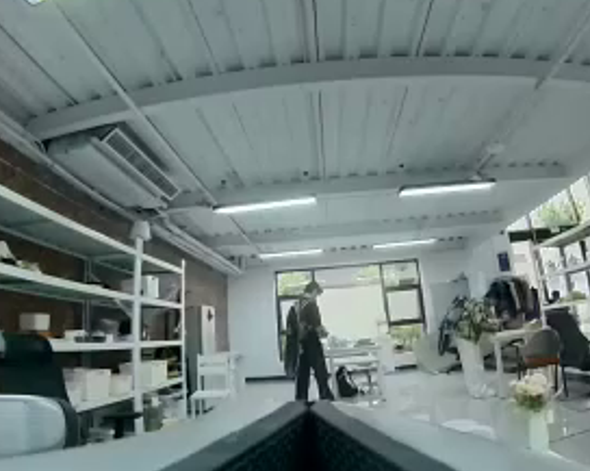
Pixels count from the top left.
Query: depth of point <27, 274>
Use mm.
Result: Roughly 2547 mm.
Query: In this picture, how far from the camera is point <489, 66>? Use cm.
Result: Roughly 306.4 cm.
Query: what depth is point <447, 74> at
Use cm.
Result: Roughly 308.4 cm.
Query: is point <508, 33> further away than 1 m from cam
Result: Yes.
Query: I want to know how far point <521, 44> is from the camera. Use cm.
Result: Roughly 288.0 cm.
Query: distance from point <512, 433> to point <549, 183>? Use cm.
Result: Roughly 555.4 cm.
